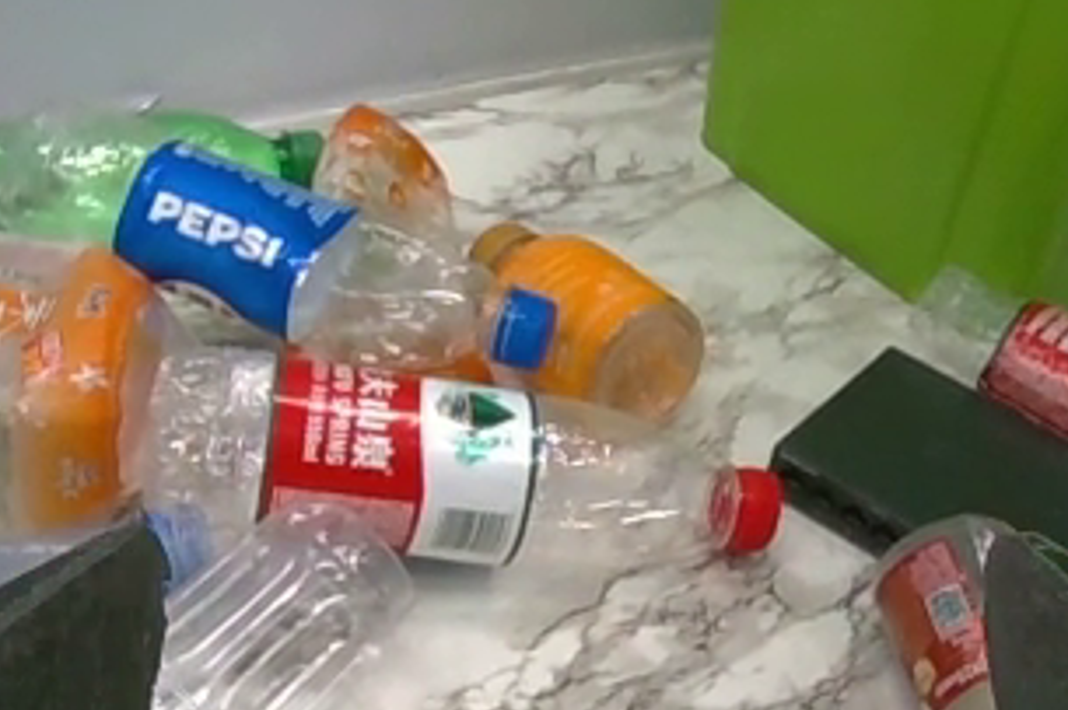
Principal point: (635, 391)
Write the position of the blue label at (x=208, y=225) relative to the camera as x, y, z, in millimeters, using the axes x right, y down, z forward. (-162, -63, 520)
